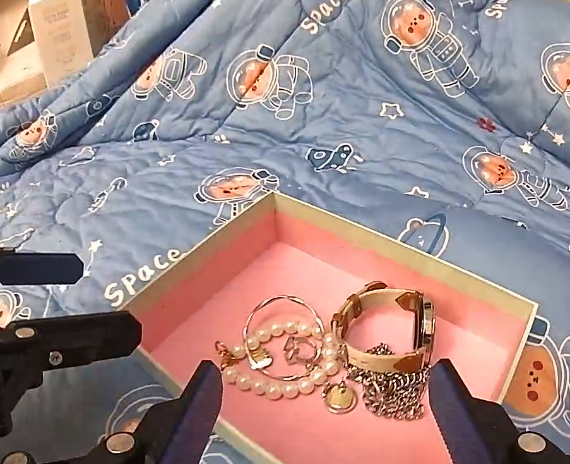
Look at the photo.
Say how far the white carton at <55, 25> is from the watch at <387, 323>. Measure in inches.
roughly 31.6 in
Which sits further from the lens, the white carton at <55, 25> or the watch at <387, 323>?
That would be the white carton.
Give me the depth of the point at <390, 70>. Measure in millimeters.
It's 419 mm away.
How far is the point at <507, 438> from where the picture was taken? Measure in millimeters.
The depth is 66 mm.
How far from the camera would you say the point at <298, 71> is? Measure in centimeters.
I'd say 43.1 cm.
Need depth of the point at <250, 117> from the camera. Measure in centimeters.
It's about 44.9 cm away.
